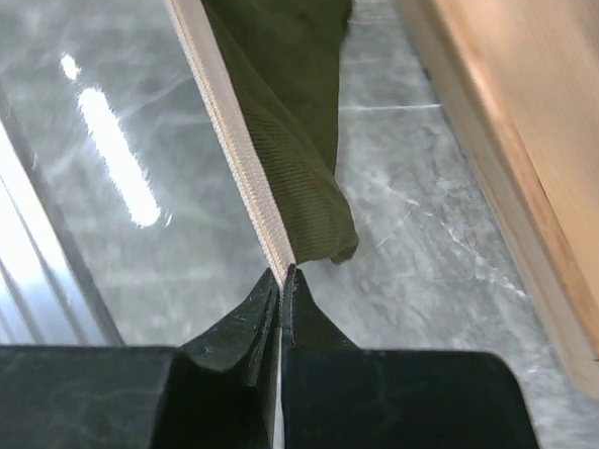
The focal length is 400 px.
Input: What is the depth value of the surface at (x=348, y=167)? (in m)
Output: I'd say 0.333 metres.
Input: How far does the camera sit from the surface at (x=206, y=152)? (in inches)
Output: 12.7 inches or so.
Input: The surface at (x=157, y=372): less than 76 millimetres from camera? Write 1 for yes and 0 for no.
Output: 1
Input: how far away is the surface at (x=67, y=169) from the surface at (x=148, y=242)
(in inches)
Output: About 3.4 inches, straight-line.
